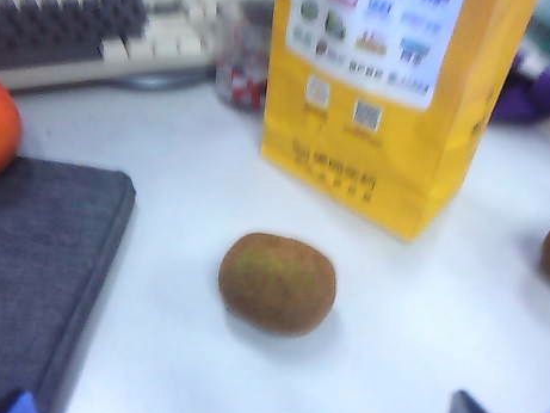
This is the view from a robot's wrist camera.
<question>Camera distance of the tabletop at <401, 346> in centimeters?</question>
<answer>33.5 centimeters</answer>
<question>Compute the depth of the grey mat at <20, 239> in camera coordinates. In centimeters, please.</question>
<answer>33.3 centimeters</answer>
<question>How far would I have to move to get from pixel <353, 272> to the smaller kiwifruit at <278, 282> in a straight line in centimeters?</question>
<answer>9.0 centimeters</answer>
